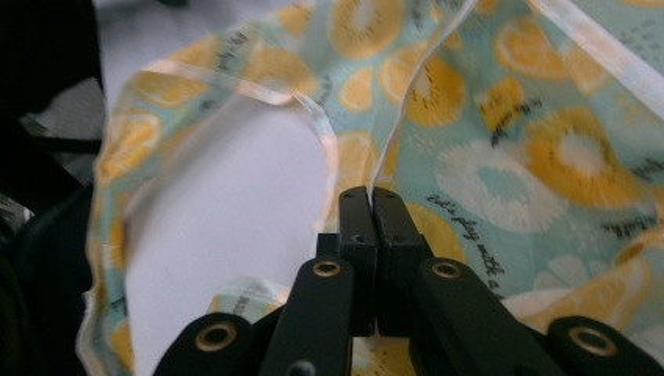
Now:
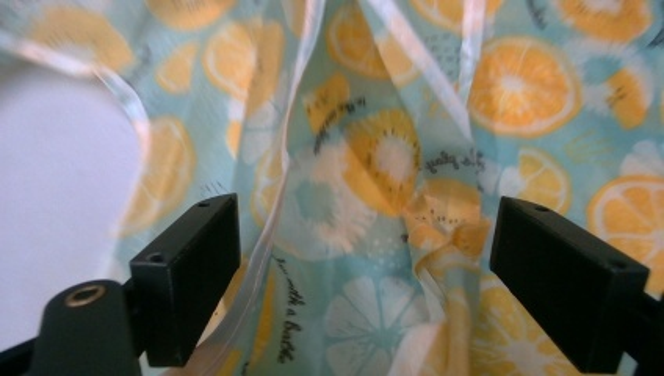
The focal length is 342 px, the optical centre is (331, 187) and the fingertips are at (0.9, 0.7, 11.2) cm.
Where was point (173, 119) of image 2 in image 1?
[360, 132]
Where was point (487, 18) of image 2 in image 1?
out of view
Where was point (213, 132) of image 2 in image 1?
[395, 139]
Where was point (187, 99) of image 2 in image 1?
[371, 115]
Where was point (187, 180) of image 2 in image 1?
[378, 180]
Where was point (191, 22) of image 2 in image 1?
[364, 52]
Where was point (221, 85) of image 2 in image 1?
[398, 100]
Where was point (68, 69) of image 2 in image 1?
[273, 99]
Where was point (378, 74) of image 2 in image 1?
[553, 75]
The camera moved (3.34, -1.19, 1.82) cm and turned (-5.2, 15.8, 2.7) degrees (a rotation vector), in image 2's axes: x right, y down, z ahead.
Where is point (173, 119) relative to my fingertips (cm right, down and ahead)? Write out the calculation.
Same point in image 1: (360, 132)
Lens distortion: small
With the camera's turn undone = (360, 132) rotated by (5.2, -15.8, -2.7) degrees = (261, 99)
Disparity in x = 261 - 173 = 88 px
Pixels from centre = 261 - 331 = -70 px
Depth = (focal length × move right - pixels from centre × move ahead) / disparity = (342 × 3.34 - (-70) × 1.82) / 88 = (1142.28 - (-127.4)) / 88 = 1269.68 / 88 = 14.4 cm
Right of the camera = (x - centre x) × depth / focal length = (173 - 331) × 14.4 / 342 = -6.7 cm
Down from the camera = (y - centre y) × depth / focal length = (119 - 187) × 14.4 / 342 = -2.9 cm
Offset = (right, down, depth) - fingertips = (-6.7, -2.9, 14.4) - (0.9, 0.7, 11.2) = (-7.6, -3.6, 3.2) cm
Between the fingers? no
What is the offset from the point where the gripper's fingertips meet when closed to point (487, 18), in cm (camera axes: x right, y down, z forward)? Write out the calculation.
Same point in image 1: out of view, so can't triangulate
Depth by eye ≈ 15.7 cm
Right of the camera ≈ 7.3 cm
Down from the camera ≈ -7.9 cm
Offset = (right, down, depth) - fingertips = (7.3, -7.9, 15.7) - (0.9, 0.7, 11.2) = (6.4, -8.6, 4.5) cm
Between the fingers? no
